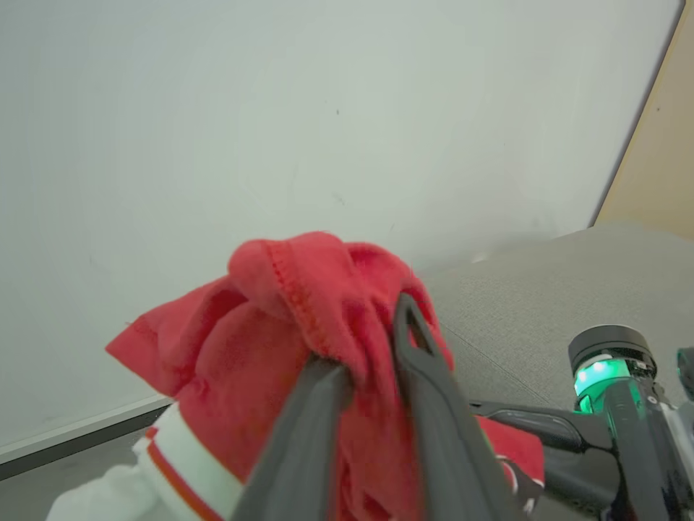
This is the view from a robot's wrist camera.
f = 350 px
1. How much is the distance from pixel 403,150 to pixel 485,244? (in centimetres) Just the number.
53
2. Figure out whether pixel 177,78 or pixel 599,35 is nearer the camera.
pixel 177,78
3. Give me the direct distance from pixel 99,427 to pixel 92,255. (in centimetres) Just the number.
34
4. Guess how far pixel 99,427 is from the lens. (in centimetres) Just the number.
64
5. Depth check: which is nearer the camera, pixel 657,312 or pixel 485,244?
pixel 657,312
